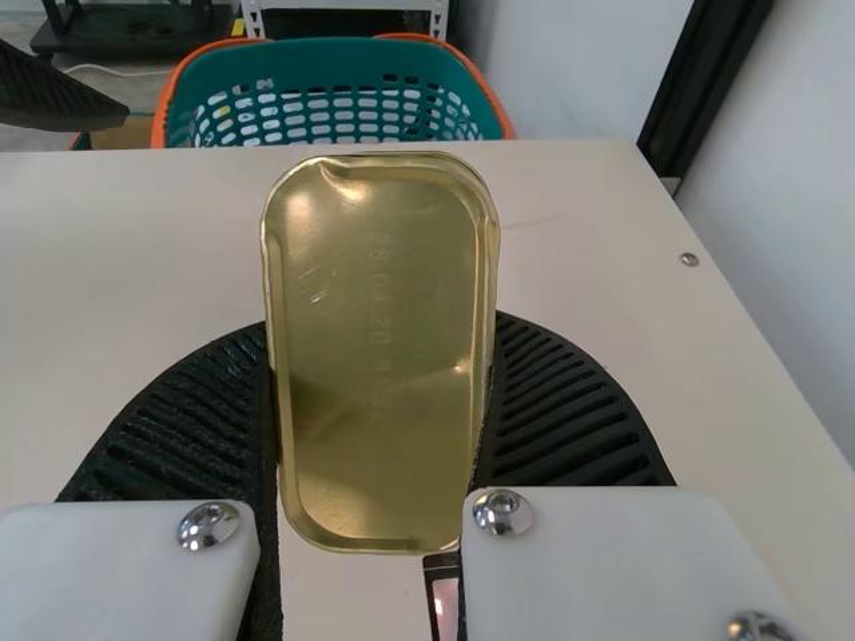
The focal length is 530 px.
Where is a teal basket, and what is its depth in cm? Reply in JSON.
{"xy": [313, 90], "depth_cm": 66.2}
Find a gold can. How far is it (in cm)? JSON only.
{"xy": [381, 241], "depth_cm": 10.0}
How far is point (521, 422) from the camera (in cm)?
8.7
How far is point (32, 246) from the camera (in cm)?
38.5
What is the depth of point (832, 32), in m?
0.354
